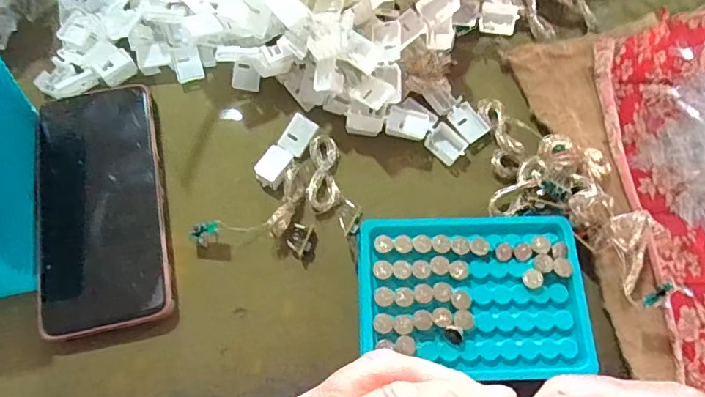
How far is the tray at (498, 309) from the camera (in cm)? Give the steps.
Opposite edges: (358, 299), (587, 299)
Physical size ≈ 13.8 cm
Size in pixels = 587 − 358 = 229 px
Focal length ≈ 500 px
Distance = focal length × physical size / size in pixels = 500 × 13.8 / 229 = 30.1 cm
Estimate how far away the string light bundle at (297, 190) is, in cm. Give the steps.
Opposite edges: (196, 246), (336, 143)
Physical size ≈ 11.2 cm
Size in pixels = √((336 − 196)² + (246 − 143)²) = 174 px
Distance = focal length × physical size / size in pixels = 500 × 11.2 / 174 = 32.2 cm
